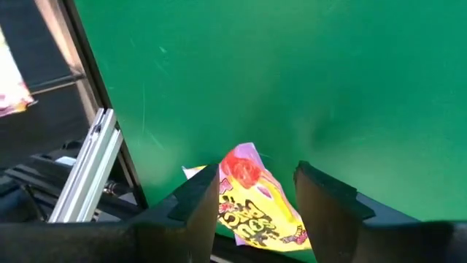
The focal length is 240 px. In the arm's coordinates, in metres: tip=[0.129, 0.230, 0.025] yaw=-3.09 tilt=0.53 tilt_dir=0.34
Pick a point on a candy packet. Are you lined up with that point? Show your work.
Candy packet: at (256, 199)
Going straight down, the gripper lands at: (278, 148)
Offset right in the image ≈ -0.003 m
Offset up in the image ≈ -0.024 m
Image right, in the arm's axes = (cos(yaw), sin(yaw)) = (cos(-3.09), sin(-3.09)) = (-0.999, -0.052)
Image up, in the arm's axes = (-sin(yaw), cos(yaw)) = (0.052, -0.999)
Move = offset right × image right + offset up × image up = -0.003 × (-0.999, -0.052) + (-0.024) × (0.052, -0.999) = (0.002, 0.024) m
Goal = tip + move = (0.129, 0.230) + (0.002, 0.024) = (0.131, 0.254) m
Distance to move = √(0.002² + 0.024²) = 0.024 m
Lined up (within 0.02 m)? 0.024 ≥ 0.02, so no
